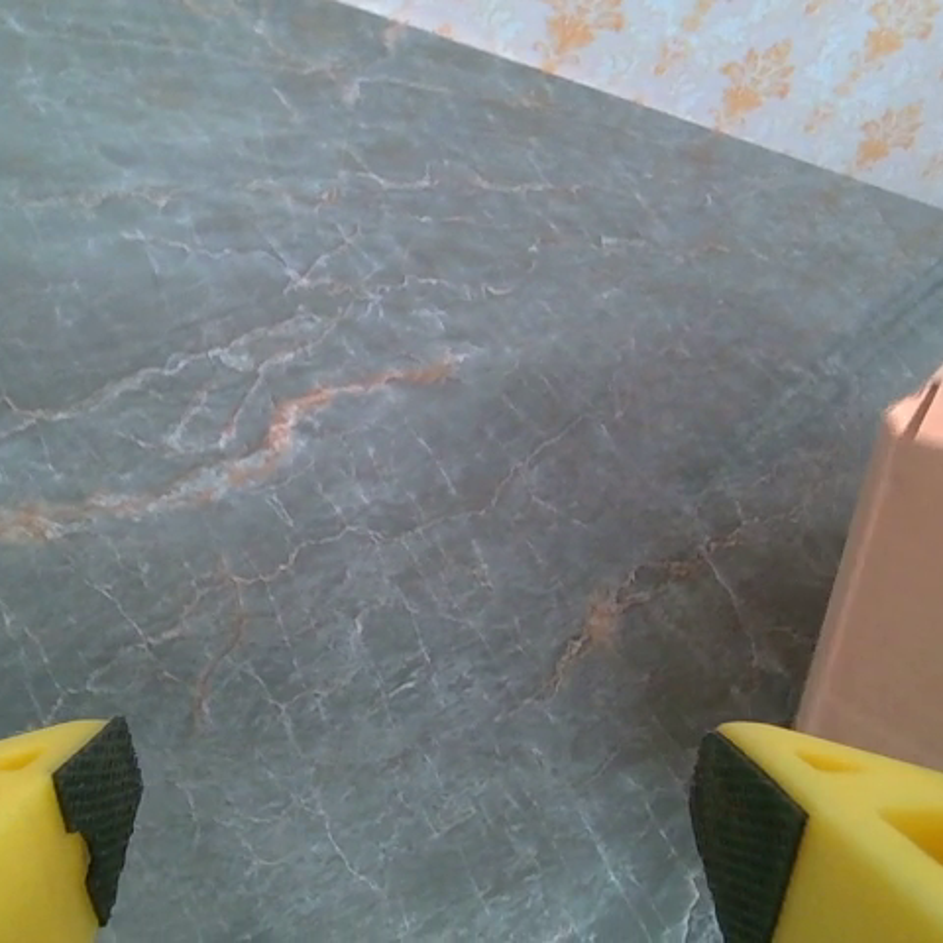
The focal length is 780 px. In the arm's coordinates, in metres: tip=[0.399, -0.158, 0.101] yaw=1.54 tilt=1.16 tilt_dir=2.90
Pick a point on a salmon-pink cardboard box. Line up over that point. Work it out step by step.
Salmon-pink cardboard box: pixel (930, 659)
Going straight down, the gripper lands at: (230, 884)
Offset right in the image: about 0.100 m
Offset up in the image: about 0.029 m
Image right, in the arm's axes = (cos(yaw), sin(yaw)) = (cos(1.54), sin(1.54)) = (0.031, 1.000)
Image up, in the arm's axes = (-sin(yaw), cos(yaw)) = (-1.000, 0.031)
Move = offset right * image right + offset up * image up = 0.100 * (0.031, 1.000) + 0.029 * (-1.000, 0.031) = (-0.026, 0.101) m
Goal = tip + move = (0.399, -0.158) + (-0.026, 0.101) = (0.373, -0.057) m
Distance to move = sqrt((-0.026)^2 + 0.101^2) = 0.104 m
Lined up before moving (within 0.02 m)? 0.104 >= 0.02, so no
